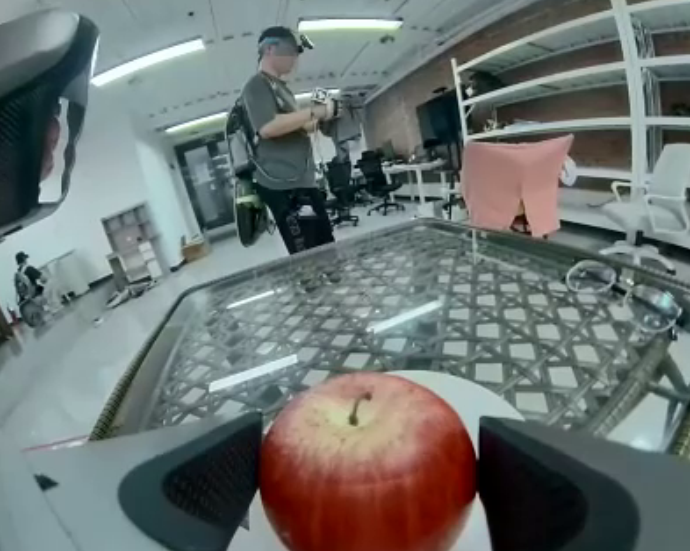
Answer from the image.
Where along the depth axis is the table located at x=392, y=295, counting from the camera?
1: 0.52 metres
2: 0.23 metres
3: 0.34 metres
3
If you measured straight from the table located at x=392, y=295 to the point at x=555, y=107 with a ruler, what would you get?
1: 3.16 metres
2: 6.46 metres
1
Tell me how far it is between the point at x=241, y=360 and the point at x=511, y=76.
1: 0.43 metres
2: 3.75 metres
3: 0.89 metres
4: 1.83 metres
2
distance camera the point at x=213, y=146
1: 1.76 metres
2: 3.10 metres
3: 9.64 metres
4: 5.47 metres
4
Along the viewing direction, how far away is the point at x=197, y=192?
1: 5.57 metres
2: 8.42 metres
1
